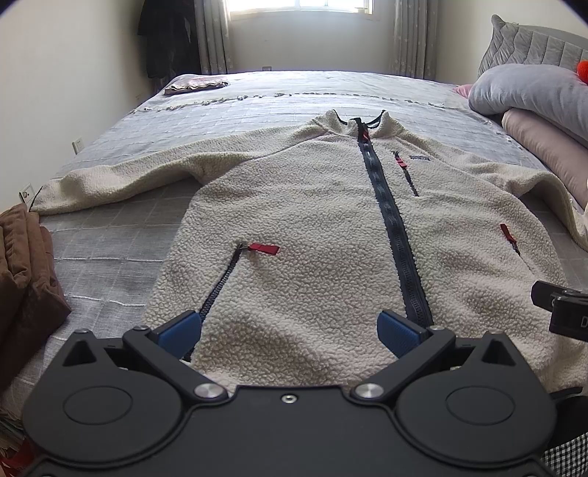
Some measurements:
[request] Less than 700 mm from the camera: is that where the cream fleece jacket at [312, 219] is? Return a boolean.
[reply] true
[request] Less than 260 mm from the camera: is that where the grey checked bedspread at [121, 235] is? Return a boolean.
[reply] false
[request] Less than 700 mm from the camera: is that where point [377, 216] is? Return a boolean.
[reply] true
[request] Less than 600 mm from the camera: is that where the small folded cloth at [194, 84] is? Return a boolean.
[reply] false
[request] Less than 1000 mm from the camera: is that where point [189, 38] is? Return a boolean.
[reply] false
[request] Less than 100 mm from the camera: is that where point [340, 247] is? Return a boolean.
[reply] false
